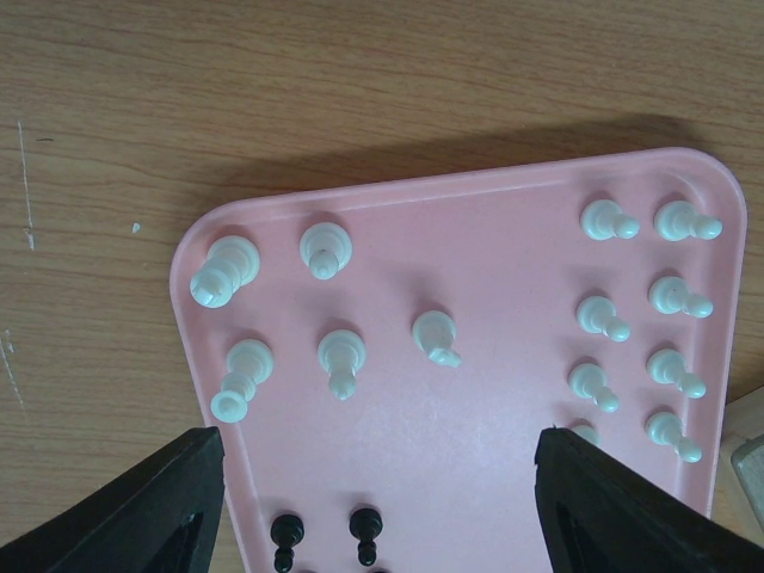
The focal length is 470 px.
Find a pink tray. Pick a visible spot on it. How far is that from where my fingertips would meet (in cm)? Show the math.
Where the fingertips would meet: at (381, 457), depth: about 9.5 cm
Pink tray: at (478, 276), depth: about 18.9 cm
Forward = object depth - fingertip depth = 18.9 - 9.5 = 9.4 cm
Right of the fingertips: about 4.0 cm
Down from the fingertips: about -3.9 cm
Distance = sqrt(forward^2 + right^2 + down^2) = sqrt(9.4^2 + 4.0^2 + (-3.9)^2) = 10.9 cm
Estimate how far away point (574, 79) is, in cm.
17.1
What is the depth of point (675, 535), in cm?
5.4
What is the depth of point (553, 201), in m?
0.182
